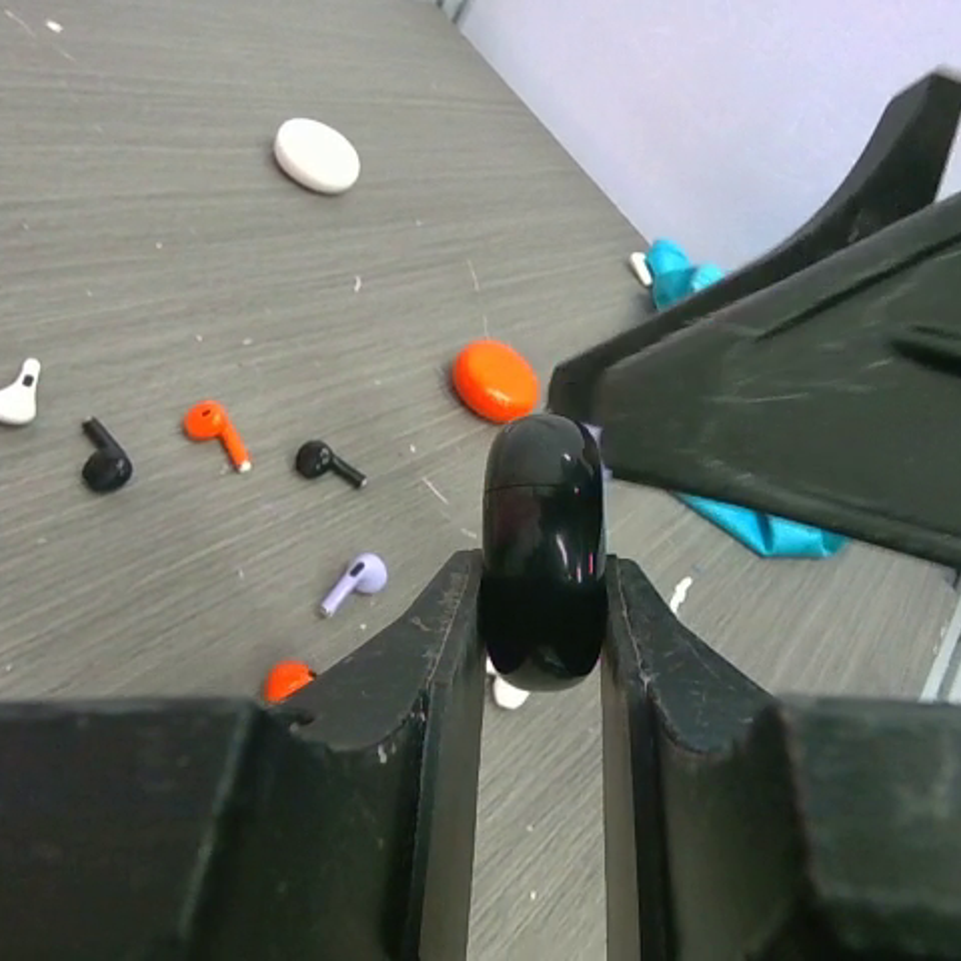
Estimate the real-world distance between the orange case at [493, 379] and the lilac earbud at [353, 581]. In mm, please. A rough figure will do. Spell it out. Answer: one hundred fifty-two millimetres
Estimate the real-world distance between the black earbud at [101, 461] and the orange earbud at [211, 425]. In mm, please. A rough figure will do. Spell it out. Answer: forty-six millimetres
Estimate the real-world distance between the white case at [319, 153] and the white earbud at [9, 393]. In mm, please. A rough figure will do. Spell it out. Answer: two hundred forty-nine millimetres
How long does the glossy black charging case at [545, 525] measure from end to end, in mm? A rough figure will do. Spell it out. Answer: forty-six millimetres
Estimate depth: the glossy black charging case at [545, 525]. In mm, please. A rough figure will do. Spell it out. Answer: one hundred twenty millimetres
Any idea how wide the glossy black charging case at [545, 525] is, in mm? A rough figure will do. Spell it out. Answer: nineteen millimetres
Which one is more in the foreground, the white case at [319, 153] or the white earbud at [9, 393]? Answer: the white earbud
